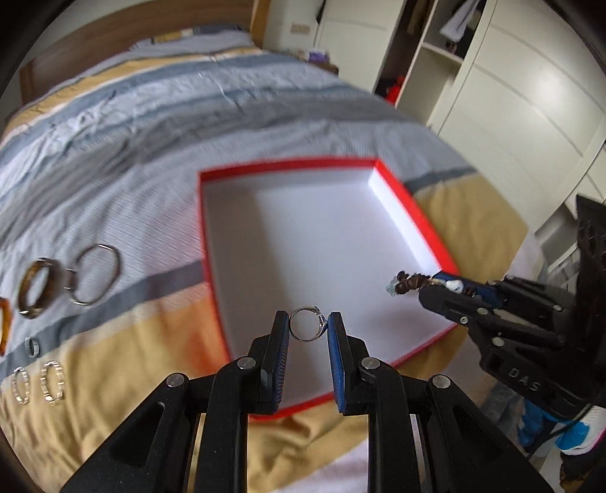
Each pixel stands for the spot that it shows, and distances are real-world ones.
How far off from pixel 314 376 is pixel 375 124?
1.541 ft

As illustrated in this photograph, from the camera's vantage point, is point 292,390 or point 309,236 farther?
point 309,236

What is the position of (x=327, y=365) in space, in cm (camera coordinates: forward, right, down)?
(16.5, 1.5, 8.1)

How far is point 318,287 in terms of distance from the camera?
0.648ft

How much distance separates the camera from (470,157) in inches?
35.73

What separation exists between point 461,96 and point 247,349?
1.354m

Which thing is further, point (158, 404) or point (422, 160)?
point (422, 160)

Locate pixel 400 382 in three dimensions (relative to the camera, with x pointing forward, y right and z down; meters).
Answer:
(0.067, 0.031, 0.042)

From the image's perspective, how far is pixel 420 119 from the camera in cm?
139.0

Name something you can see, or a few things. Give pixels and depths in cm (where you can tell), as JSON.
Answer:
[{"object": "wrinkled duvet", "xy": [152, 125], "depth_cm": 30.3}, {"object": "shallow red-rimmed white box", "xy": [402, 197], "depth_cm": 23.8}, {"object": "thin silver ring", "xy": [306, 324]}, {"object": "white wardrobe", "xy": [511, 87]}]

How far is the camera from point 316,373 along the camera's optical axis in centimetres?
16.0

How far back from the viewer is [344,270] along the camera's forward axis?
212 mm

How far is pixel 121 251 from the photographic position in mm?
172

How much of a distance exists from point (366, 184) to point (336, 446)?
281mm

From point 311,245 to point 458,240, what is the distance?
0.657ft

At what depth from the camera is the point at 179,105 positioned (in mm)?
360

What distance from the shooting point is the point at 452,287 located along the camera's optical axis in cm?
14.6

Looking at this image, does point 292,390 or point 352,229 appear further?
point 352,229
